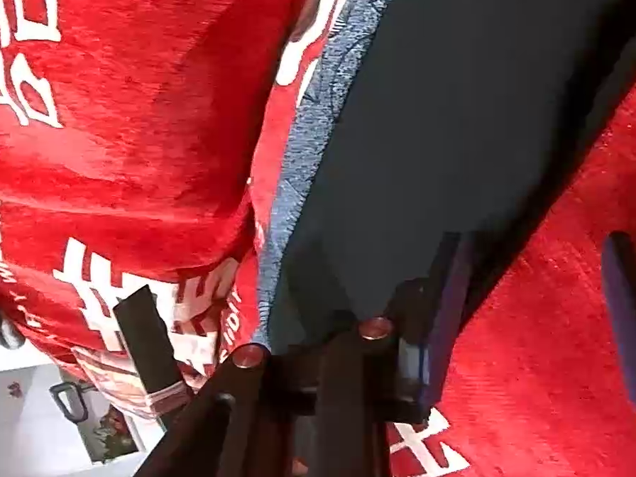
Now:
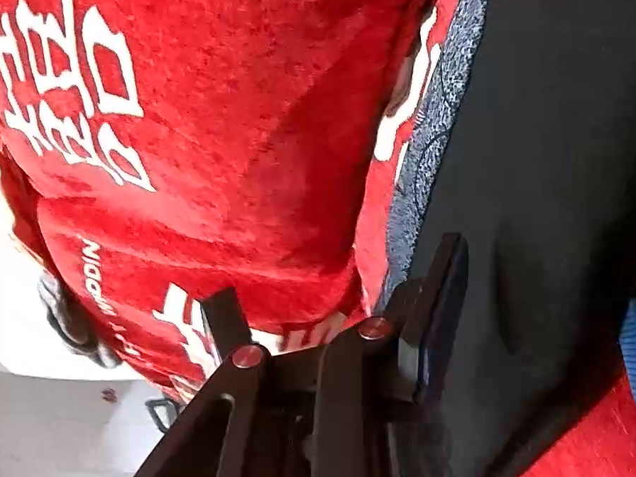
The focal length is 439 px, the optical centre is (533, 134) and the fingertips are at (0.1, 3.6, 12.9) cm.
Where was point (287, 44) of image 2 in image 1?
out of view
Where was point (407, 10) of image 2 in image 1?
out of view
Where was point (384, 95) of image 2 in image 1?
[291, 21]
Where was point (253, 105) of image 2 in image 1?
[172, 24]
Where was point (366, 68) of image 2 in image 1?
out of view
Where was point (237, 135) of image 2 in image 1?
[152, 57]
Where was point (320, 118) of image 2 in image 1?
[232, 42]
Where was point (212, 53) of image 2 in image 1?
out of view
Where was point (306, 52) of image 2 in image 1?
out of view
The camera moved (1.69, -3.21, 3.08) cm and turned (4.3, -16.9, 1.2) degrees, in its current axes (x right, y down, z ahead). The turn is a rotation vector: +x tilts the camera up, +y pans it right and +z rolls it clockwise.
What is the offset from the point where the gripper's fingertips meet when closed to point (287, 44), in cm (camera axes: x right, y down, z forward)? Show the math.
In image 1: out of view, so can't triangulate
Depth by eye ≈ 24.2 cm
Right of the camera ≈ -15.6 cm
Down from the camera ≈ -5.7 cm
From the fingertips = (right, down, depth) - fingertips = (-15.6, -5.7, 24.2) - (0.1, 3.6, 12.9) = (-15.7, -9.3, 11.3) cm
If I closed now, would that point be between the fingertips? no
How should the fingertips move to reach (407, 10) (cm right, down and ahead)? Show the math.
In image 1: out of view, so can't triangulate
Depth by eye ≈ 27.9 cm
Right of the camera ≈ -8.5 cm
Down from the camera ≈ -8.4 cm
From the fingertips = (right, down, depth) - fingertips = (-8.5, -8.4, 27.9) - (0.1, 3.6, 12.9) = (-8.6, -12.0, 15.0) cm
If I closed now, would that point be between the fingertips? no
